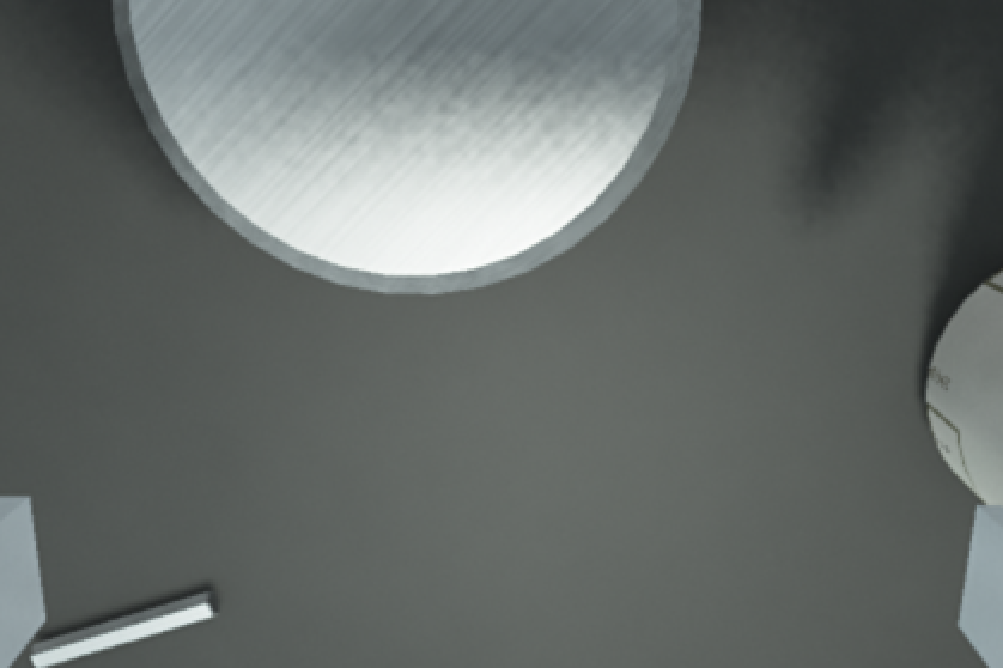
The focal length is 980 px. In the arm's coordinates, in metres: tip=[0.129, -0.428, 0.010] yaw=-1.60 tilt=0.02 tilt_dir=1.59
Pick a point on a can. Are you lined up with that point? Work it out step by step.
Can: at (405, 5)
Where the gripper would land: (518, 344)
Gap right in the picture ≈ -0.017 m
Gap up in the picture ≈ 0.060 m
Picture right, in the arm's axes = (cos(yaw), sin(yaw)) = (cos(-1.60), sin(-1.60)) = (-0.029, -1.000)
Picture up, in the arm's axes = (-sin(yaw), cos(yaw)) = (1.000, -0.029)
Move = gap right · picture right + gap up · picture up = -0.017 · (-0.029, -1.000) + 0.060 · (1.000, -0.029) = (0.060, 0.015) m
Target = tip + move = (0.129, -0.428) + (0.060, 0.015) = (0.189, -0.413) m
Distance to move = √(0.060² + 0.015²) = 0.062 m
Lined up (within 0.02 m)? 0.062 ≥ 0.02, so no
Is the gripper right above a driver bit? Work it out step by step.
Driver bit: at (125, 628)
Where the gripper would land: (518, 344)
Gap right in the picture ≈ -0.079 m
Gap up in the picture ≈ -0.060 m
Picture right, in the arm's axes = (cos(yaw), sin(yaw)) = (cos(-1.60), sin(-1.60)) = (-0.029, -1.000)
Picture up, in the arm's axes = (-sin(yaw), cos(yaw)) = (1.000, -0.029)
Move = gap right · picture right + gap up · picture up = -0.079 · (-0.029, -1.000) + (-0.060) · (1.000, -0.029) = (-0.058, 0.081) m
Target = tip + move = (0.129, -0.428) + (-0.058, 0.081) = (0.071, -0.347) m
Distance to move = √((-0.058)² + 0.081²) = 0.100 m
Lined up (within 0.02 m)? 0.100 ≥ 0.02, so no
